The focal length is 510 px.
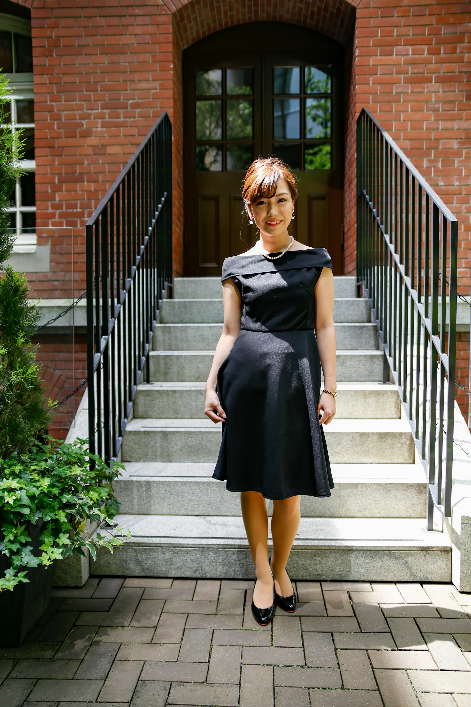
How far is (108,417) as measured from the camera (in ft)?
8.18

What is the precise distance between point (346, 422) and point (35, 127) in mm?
3555

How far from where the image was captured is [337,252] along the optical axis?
190 inches

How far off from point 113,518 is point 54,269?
166 centimetres

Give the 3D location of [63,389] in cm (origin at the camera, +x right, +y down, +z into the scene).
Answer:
(-106, 22, 315)

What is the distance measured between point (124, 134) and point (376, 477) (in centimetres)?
343

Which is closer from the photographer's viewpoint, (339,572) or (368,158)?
(339,572)

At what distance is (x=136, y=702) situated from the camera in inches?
62.4

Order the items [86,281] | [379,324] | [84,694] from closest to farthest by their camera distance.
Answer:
[84,694], [86,281], [379,324]

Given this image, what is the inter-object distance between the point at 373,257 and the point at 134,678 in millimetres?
2851

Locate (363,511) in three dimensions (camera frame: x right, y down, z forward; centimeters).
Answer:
(62, 77, 248)

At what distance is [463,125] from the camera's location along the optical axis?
13.6ft

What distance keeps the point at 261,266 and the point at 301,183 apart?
3235 millimetres

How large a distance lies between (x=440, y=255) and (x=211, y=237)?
2.08 metres

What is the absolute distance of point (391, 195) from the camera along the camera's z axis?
323 centimetres

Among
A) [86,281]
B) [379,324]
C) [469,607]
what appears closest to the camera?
[469,607]

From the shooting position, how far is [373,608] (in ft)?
6.77

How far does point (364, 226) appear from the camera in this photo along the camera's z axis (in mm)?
3889

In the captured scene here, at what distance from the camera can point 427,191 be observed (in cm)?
243

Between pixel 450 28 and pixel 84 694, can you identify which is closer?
pixel 84 694

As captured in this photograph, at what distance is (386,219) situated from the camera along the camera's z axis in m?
3.40

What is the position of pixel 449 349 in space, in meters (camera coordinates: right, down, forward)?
(0.91, -0.02, 2.16)

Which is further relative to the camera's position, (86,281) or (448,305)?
(448,305)
